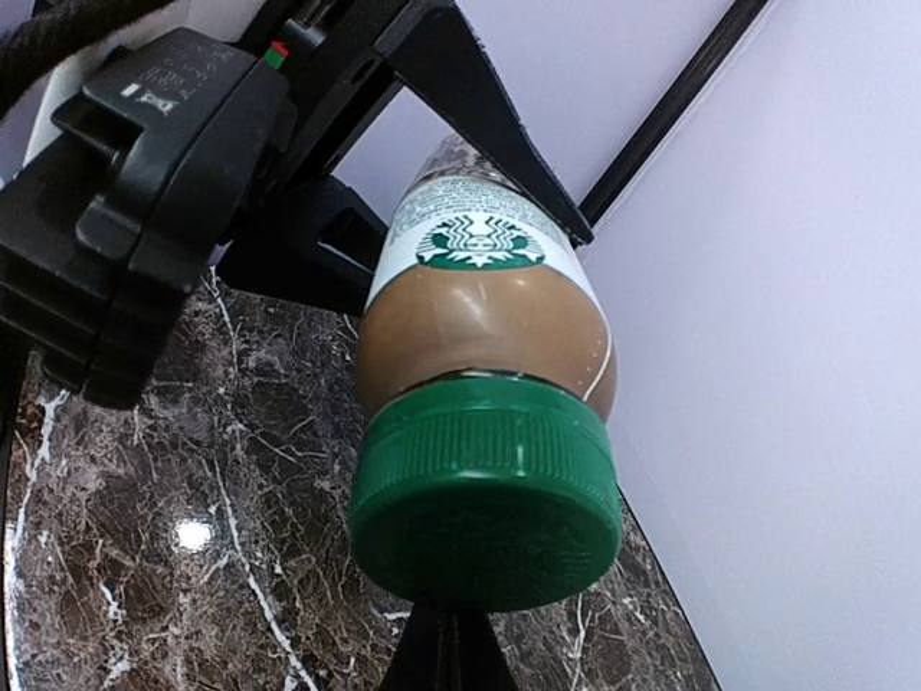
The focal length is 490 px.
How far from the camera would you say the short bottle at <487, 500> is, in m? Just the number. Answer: 0.06
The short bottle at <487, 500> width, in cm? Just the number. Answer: 4
